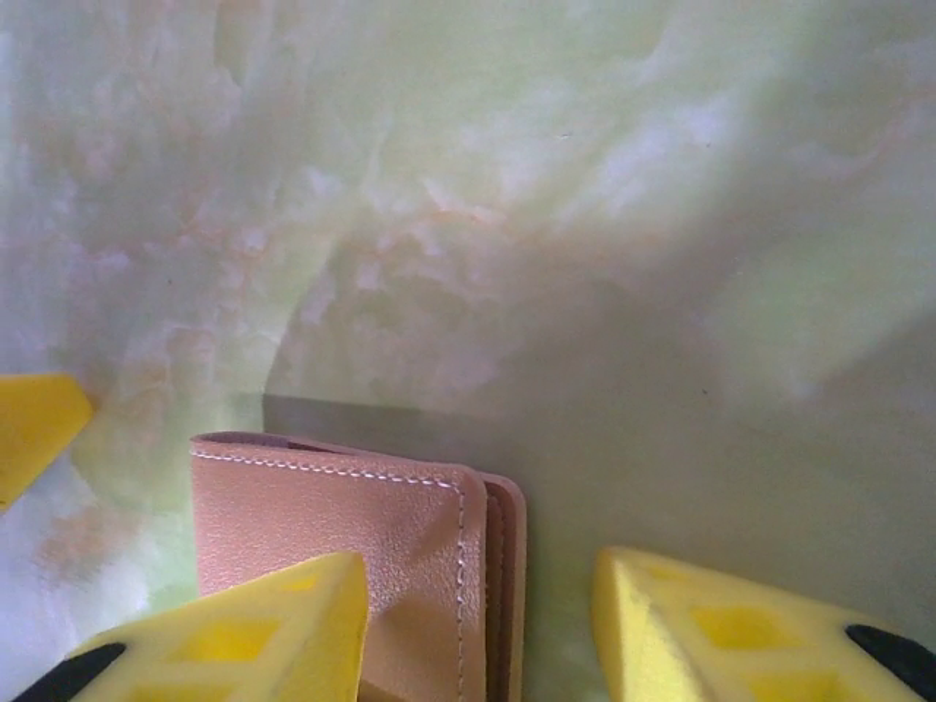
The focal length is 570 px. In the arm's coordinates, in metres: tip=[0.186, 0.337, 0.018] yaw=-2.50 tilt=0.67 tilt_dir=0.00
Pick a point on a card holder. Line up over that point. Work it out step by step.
Card holder: pixel (436, 530)
Spot straight below the gripper: (482, 574)
Offset right in the image: about -0.005 m
Offset up in the image: about 0.008 m
Image right, in the arm's axes = (cos(yaw), sin(yaw)) = (cos(-2.50), sin(-2.50)) = (-0.801, -0.598)
Image up, in the arm's axes = (-sin(yaw), cos(yaw)) = (0.598, -0.801)
Move = offset right * image right + offset up * image up = -0.005 * (-0.801, -0.598) + 0.008 * (0.598, -0.801) = (0.009, -0.003) m
Goal = tip + move = (0.186, 0.337) + (0.009, -0.003) = (0.195, 0.334) m
Length of the move = sqrt(0.009^2 + (-0.003)^2) = 0.009 m
Lined up before the move (within 0.02 m)? 0.009 < 0.02, so yes
